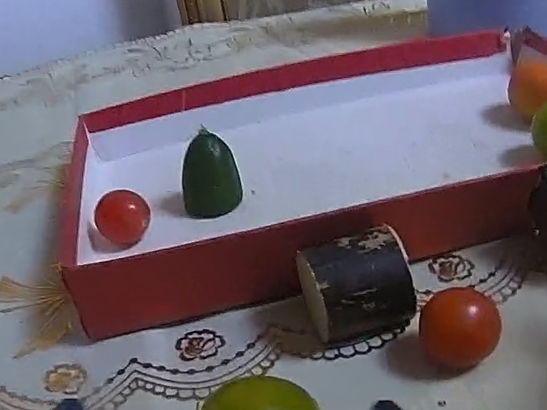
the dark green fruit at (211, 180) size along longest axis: 43 millimeters.
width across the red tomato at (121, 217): 26 millimeters.
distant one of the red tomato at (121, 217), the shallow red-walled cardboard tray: The red tomato.
